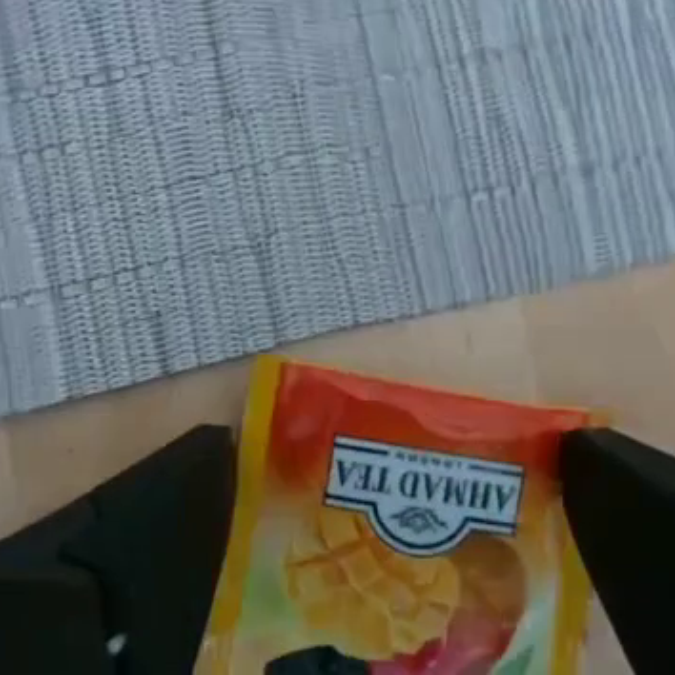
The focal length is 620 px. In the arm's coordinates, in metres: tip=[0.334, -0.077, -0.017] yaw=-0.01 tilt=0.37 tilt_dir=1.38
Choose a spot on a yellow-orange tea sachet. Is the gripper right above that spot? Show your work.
Yellow-orange tea sachet: pixel (401, 532)
Going straight down, the gripper lands at: (397, 438)
Offset right in the picture ≈ -0.001 m
Offset up in the picture ≈ -0.013 m
Picture right, in the arm's axes = (cos(yaw), sin(yaw)) = (cos(-0.01), sin(-0.01)) = (1.000, -0.010)
Picture up, in the arm's axes = (-sin(yaw), cos(yaw)) = (0.010, 1.000)
Move = offset right × picture right + offset up × picture up = -0.001 × (1.000, -0.010) + (-0.013) × (0.010, 1.000) = (-0.001, -0.013) m
New position = tip + move = (0.334, -0.077) + (-0.001, -0.013) = (0.333, -0.090) m
Length of the move = √((-0.001)² + (-0.013)²) = 0.013 m
Lined up (within 0.02 m)? 0.013 < 0.02, so yes
